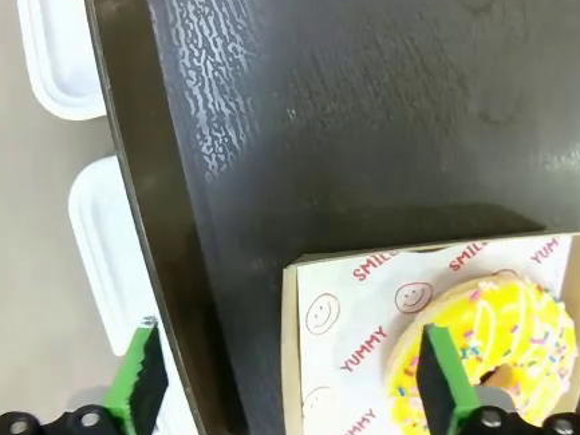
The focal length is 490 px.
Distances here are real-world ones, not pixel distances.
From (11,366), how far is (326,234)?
39.6 cm

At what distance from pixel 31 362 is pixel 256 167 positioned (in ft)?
1.197

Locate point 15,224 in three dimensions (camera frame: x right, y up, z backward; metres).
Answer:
(-0.260, -0.007, -0.412)

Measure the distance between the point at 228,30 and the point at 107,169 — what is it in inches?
7.60

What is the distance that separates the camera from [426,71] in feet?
0.882

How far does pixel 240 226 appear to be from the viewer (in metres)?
0.262

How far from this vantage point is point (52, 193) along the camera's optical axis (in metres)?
0.408

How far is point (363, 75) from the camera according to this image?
0.867 ft

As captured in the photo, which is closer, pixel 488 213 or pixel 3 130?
pixel 488 213

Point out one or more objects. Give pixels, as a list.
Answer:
- yellow donut (493,348)

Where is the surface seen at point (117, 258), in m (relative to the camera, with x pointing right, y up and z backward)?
(-0.154, -0.038, -0.415)

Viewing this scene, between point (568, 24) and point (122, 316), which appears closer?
point (568, 24)

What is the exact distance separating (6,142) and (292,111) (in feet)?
0.962

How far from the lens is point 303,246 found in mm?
268

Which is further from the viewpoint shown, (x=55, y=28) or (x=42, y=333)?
(x=42, y=333)

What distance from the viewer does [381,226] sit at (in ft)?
0.918

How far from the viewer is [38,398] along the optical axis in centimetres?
46.1

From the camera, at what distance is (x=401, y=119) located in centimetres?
27.3
